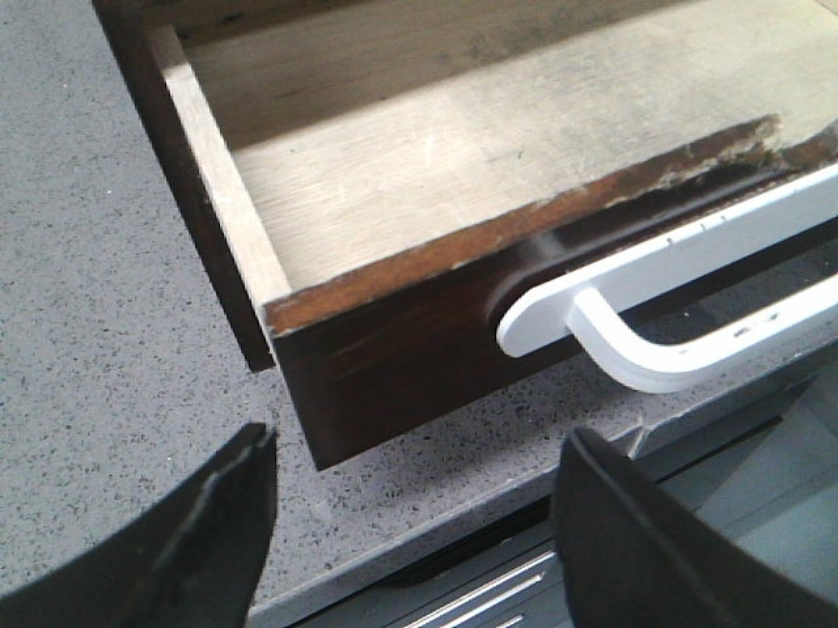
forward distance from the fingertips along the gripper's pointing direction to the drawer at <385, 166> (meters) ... 0.173
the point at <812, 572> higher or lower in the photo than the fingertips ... lower
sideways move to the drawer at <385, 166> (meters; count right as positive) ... -0.012
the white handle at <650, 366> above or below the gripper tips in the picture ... above
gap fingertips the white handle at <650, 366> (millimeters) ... 69
